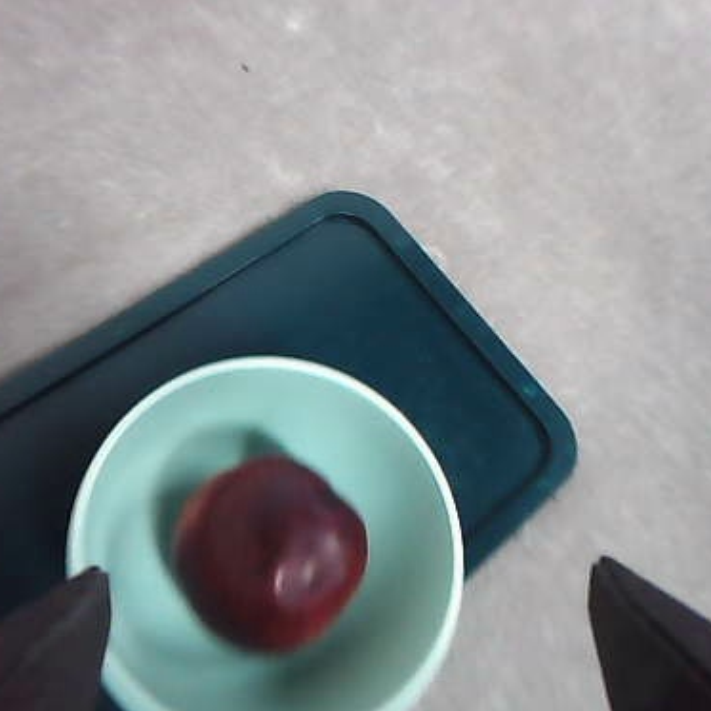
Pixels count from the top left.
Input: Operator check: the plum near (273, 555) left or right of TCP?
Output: left
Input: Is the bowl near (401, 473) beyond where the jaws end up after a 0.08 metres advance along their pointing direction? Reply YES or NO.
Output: YES
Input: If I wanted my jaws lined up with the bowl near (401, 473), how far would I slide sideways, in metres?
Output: 0.016 metres right
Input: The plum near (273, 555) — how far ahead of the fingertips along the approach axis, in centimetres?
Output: 12.1 centimetres
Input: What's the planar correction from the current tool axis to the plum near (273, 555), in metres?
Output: 0.025 metres left / 0.071 metres down
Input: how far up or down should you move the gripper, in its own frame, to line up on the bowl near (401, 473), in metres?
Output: 0.066 metres down
